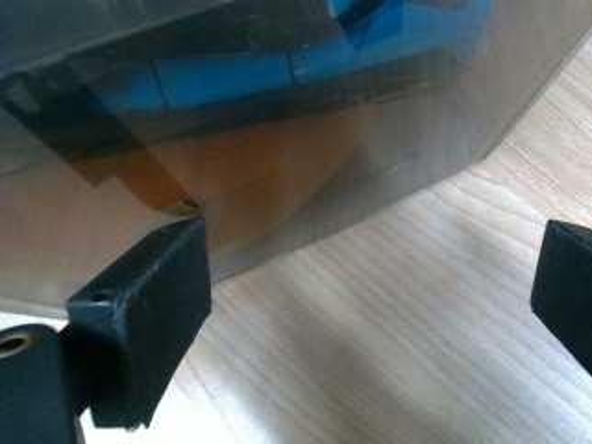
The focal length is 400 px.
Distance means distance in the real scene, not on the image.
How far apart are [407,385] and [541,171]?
106 mm

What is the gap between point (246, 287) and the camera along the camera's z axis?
0.510 feet

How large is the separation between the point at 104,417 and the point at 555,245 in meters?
0.10

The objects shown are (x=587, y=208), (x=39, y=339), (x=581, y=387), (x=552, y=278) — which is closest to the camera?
(x=39, y=339)

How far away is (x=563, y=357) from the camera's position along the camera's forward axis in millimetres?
132

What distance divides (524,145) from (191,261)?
0.15 m

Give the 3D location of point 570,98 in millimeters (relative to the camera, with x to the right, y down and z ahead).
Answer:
(129, -58, 178)

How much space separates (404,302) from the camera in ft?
0.48

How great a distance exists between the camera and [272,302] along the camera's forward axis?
15.2 cm

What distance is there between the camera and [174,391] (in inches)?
5.62

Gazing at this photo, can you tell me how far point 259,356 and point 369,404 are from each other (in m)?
0.04

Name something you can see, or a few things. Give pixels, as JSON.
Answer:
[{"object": "clear bin", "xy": [420, 130]}]

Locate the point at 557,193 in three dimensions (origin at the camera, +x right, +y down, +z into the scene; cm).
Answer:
(10.9, -1.2, 15.8)

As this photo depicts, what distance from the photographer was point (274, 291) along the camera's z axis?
154mm

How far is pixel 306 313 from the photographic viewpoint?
0.15 m

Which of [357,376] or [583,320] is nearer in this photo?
[583,320]

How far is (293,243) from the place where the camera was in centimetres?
15.4

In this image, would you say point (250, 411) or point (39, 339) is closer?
point (39, 339)
